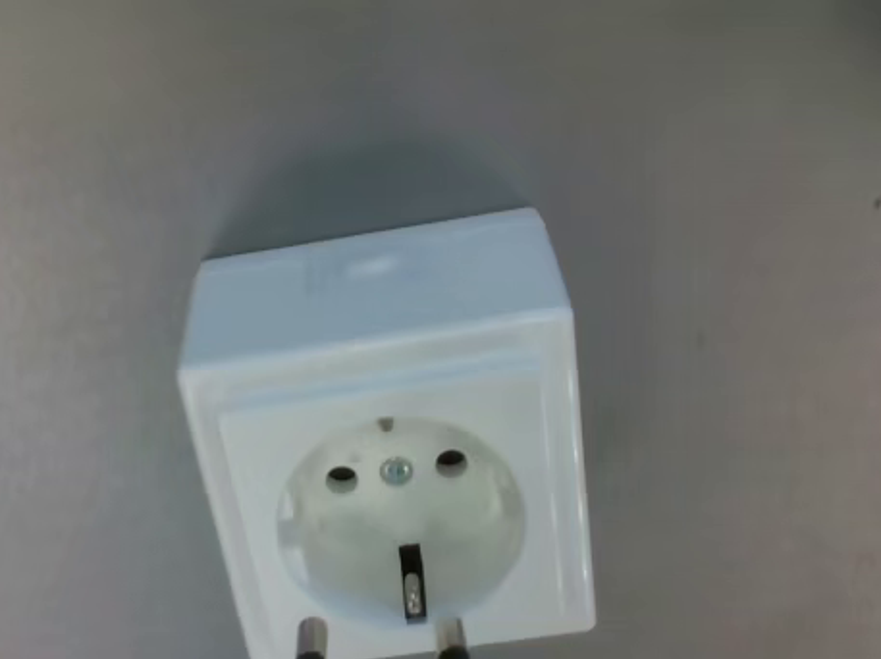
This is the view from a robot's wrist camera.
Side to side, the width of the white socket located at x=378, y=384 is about 5.8 cm.
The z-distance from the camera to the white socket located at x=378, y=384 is 17.6 cm.
